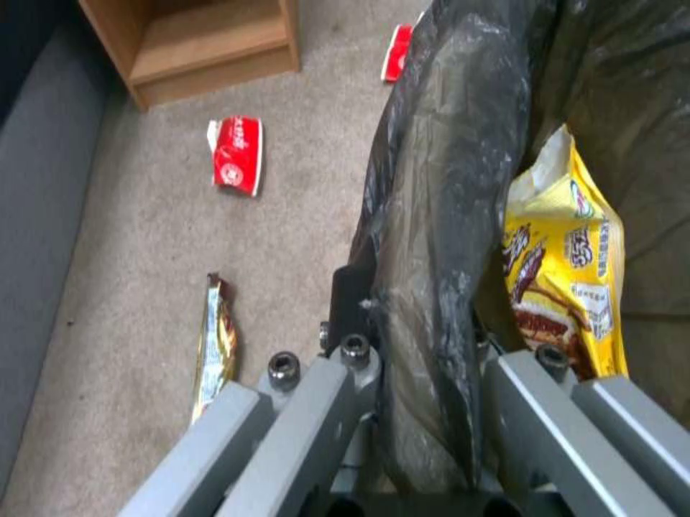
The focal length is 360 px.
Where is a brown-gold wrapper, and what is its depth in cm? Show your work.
Position in the image: (214, 344)
Opposite edges: (197, 348), (238, 352)
Size in pixels = √((238 − 197)² + (352 − 348)²) = 41 px
Real size ≈ 6.8 cm
Depth = focal length × real size ÷ size in pixels = 360 × 6.8 ÷ 41 = 59.7 cm
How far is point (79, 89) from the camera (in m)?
0.799
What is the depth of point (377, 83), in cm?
80.0
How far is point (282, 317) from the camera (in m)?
0.580
